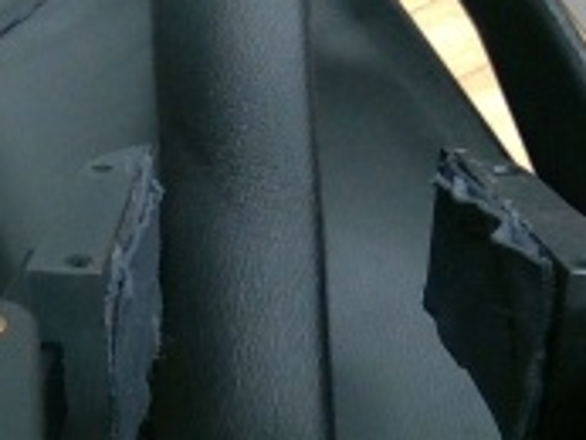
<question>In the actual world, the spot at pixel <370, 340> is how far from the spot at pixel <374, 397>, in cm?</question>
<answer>1.2 centimetres.</answer>
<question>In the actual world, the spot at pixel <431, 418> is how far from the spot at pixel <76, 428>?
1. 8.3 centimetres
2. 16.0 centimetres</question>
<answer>1. 8.3 centimetres</answer>
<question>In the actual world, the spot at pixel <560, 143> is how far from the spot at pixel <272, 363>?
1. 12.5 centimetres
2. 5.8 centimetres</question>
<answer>1. 12.5 centimetres</answer>
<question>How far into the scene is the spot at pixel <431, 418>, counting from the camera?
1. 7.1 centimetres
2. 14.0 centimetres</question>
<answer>2. 14.0 centimetres</answer>
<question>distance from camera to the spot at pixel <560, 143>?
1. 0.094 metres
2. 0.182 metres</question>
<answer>2. 0.182 metres</answer>
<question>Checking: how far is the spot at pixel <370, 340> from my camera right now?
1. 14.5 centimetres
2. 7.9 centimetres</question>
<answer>1. 14.5 centimetres</answer>
